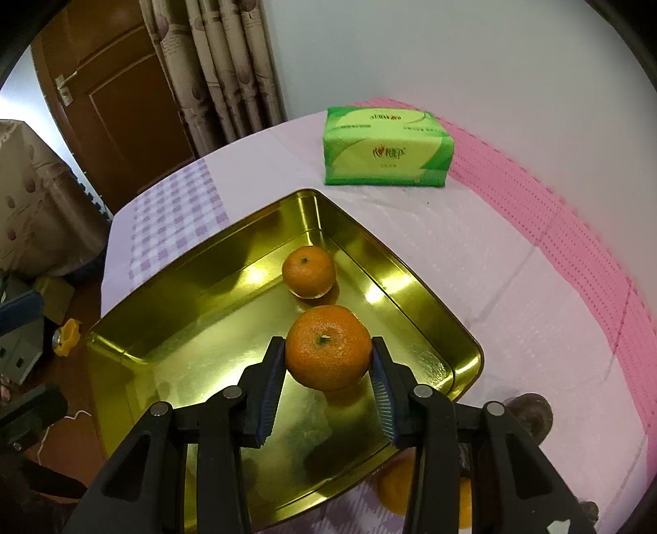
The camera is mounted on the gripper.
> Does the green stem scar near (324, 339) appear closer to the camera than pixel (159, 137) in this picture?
yes
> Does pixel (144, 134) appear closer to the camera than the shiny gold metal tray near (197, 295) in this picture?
no
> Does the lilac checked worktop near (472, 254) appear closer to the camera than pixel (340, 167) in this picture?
yes
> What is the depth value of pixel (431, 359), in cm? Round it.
15
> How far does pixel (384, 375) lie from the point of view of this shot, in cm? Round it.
9
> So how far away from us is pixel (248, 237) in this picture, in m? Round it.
0.19
